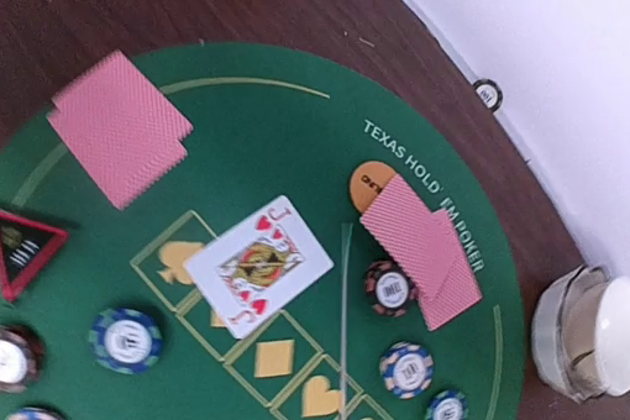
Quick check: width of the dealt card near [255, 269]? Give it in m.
around 0.087 m
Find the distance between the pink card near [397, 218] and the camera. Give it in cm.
around 32.4 cm
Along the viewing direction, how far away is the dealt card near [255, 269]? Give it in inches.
around 11.1 in
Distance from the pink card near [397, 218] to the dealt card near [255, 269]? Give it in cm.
around 11.8 cm
